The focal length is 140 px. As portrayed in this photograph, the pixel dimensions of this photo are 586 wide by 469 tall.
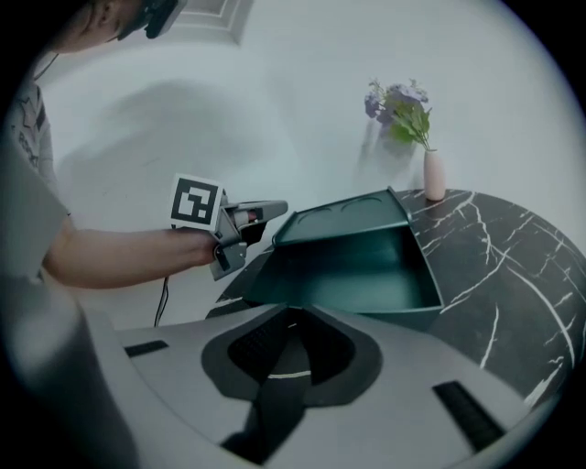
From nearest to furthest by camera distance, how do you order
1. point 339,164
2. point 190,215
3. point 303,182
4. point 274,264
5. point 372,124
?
point 190,215, point 274,264, point 372,124, point 339,164, point 303,182

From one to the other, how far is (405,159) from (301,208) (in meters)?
0.416

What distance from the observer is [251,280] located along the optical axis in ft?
1.067

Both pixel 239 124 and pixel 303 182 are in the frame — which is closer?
pixel 239 124

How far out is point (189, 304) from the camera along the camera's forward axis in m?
0.284

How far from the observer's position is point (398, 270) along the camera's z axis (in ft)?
0.571

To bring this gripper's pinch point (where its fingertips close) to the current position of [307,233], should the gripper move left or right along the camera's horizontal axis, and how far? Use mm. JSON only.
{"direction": "right", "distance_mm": 30}

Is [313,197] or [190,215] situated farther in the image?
[313,197]

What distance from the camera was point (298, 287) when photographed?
9.35 inches

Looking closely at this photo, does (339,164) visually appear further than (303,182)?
No

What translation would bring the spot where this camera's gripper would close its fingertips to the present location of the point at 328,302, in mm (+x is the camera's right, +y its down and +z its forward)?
(56, 49, 82)

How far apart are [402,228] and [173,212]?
1.004 feet

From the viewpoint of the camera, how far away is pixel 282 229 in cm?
30.1

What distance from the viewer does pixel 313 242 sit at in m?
0.240

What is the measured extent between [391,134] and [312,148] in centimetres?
29.4

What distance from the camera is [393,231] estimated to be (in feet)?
0.589

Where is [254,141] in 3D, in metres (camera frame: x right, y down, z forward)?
(-0.139, -0.314, 0.410)

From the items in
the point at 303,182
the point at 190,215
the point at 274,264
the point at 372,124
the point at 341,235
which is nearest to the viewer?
the point at 190,215

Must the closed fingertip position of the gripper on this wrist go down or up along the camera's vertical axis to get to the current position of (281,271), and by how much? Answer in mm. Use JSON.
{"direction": "down", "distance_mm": 25}

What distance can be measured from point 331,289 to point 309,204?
0.474 meters

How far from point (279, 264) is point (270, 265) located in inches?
1.08

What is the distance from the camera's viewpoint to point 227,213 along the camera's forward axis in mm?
173

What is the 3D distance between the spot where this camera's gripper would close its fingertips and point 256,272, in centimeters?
26.3

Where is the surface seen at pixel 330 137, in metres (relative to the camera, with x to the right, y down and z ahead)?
(0.124, -0.337, 0.422)

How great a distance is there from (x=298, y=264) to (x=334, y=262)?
3.00 inches

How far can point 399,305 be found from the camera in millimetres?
137

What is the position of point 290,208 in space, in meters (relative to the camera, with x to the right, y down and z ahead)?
(-0.016, -0.099, 0.536)
